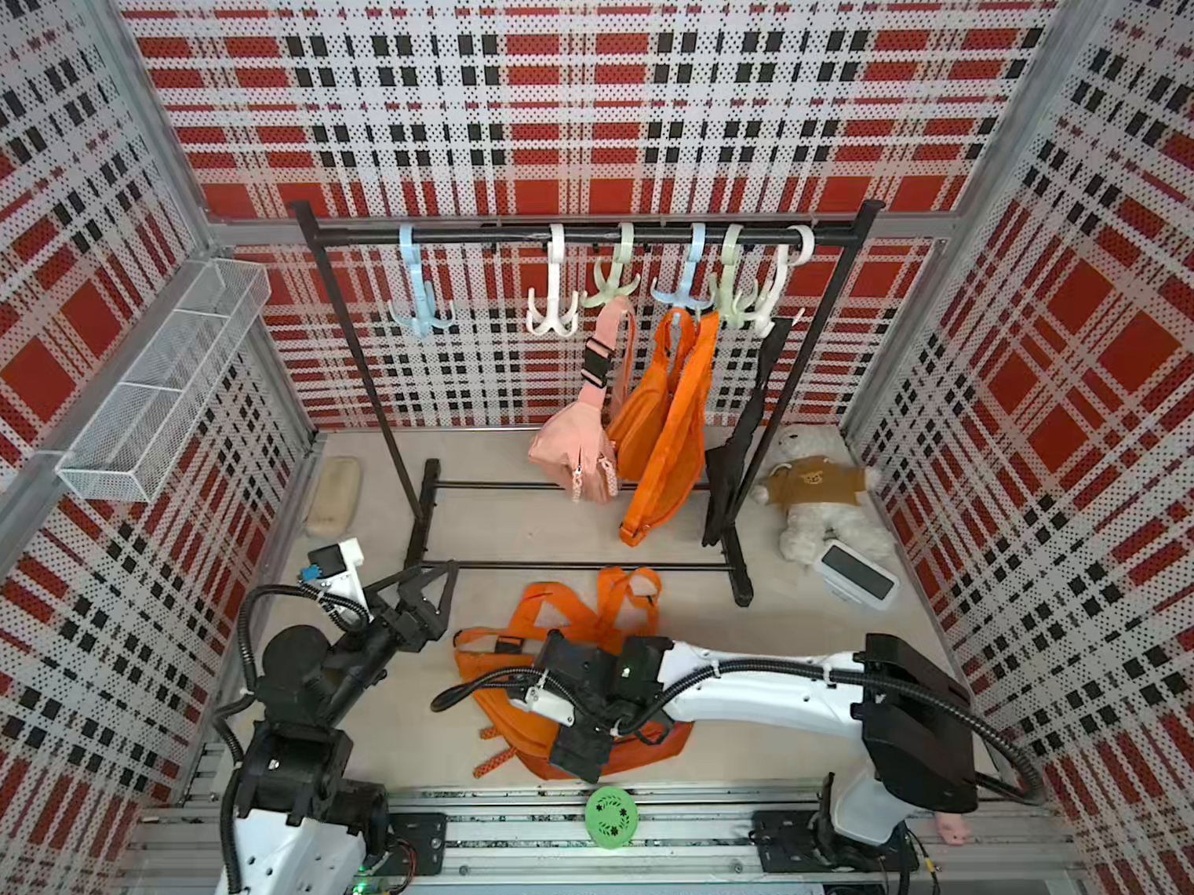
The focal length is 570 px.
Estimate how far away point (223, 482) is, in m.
0.98
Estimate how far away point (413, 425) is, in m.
1.29
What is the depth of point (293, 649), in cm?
52.1
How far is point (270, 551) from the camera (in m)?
1.11
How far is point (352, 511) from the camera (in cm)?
108.8
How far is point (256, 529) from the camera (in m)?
1.08
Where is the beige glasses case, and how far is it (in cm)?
(336, 492), 108.9 cm
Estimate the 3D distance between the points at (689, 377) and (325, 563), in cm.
50.7
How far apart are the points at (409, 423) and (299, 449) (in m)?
0.24
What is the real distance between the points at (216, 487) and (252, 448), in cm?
13.9
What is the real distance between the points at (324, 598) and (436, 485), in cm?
55.2
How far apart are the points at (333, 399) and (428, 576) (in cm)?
73.4
